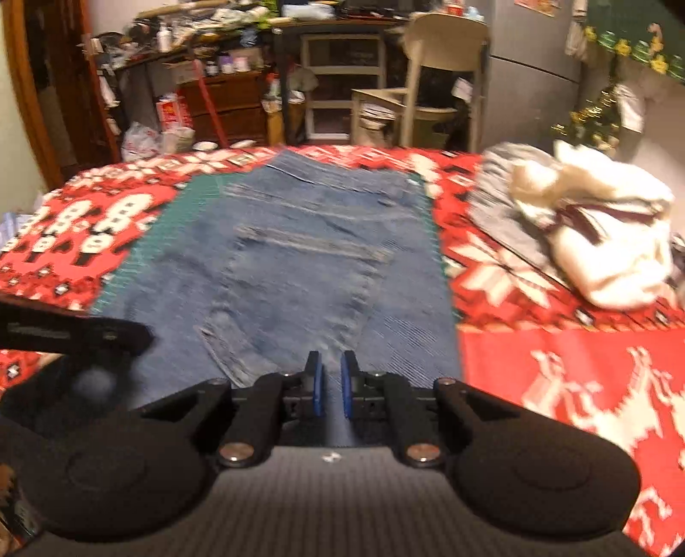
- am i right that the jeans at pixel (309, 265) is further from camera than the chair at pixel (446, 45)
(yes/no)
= No.
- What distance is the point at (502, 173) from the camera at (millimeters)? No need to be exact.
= 296
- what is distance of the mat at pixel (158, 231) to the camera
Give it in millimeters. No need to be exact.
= 292
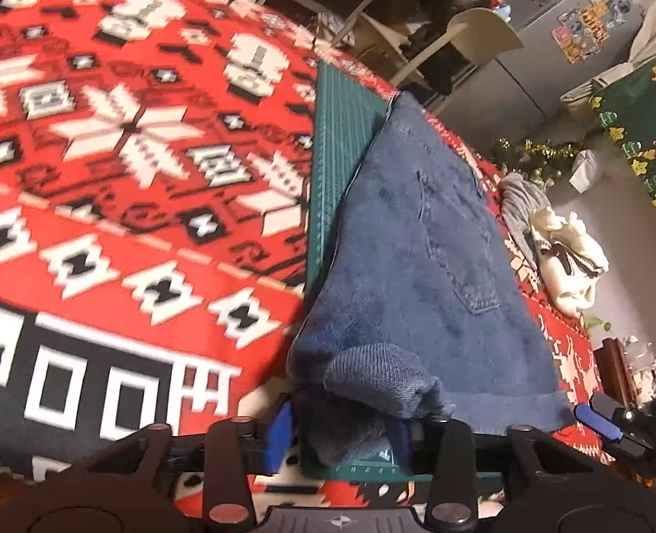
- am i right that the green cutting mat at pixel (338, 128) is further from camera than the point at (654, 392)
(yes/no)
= No.
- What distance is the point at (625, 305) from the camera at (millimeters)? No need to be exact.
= 1082
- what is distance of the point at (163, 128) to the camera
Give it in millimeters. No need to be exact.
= 217
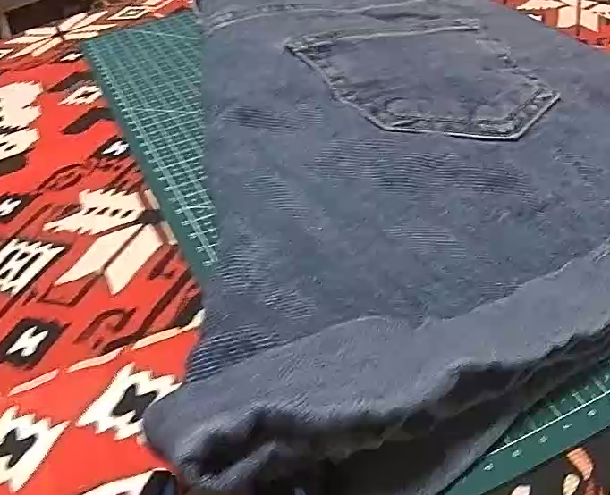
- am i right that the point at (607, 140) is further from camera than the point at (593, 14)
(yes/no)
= No.
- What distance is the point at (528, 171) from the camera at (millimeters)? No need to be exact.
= 266
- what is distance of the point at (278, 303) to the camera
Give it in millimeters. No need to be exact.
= 210
